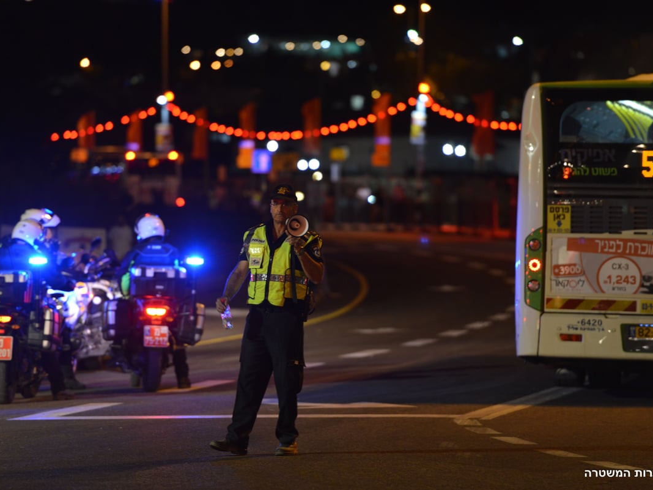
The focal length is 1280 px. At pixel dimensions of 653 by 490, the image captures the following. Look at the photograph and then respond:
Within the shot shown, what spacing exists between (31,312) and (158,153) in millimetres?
32244

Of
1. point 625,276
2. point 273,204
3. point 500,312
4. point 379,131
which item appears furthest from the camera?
point 379,131

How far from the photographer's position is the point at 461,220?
2206 inches

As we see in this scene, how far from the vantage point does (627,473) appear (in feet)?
27.3

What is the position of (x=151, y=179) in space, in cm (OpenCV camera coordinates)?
(-683, -256, 4993)

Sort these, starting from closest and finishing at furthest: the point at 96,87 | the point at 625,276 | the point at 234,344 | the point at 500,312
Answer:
the point at 625,276
the point at 234,344
the point at 500,312
the point at 96,87

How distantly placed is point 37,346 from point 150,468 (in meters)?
4.36

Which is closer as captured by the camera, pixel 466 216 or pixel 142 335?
pixel 142 335

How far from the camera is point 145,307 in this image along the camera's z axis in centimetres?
1304

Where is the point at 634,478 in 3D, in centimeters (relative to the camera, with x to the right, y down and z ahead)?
(196, 148, 815)

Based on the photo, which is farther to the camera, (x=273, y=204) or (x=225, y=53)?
(x=225, y=53)

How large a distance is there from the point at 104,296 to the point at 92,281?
0.49m

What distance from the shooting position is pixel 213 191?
5823 centimetres

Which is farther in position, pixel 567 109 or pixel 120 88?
pixel 120 88

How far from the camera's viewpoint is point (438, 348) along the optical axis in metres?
18.5

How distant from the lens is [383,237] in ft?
180

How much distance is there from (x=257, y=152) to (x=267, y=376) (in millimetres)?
41069

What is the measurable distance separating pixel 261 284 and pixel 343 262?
1213 inches

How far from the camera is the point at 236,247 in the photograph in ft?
145

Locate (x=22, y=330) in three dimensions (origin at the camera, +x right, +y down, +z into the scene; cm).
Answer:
(-295, 83, 1240)

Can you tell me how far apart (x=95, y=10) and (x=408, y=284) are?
14.5m

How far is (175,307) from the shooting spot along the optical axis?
1321 centimetres

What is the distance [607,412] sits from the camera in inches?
454
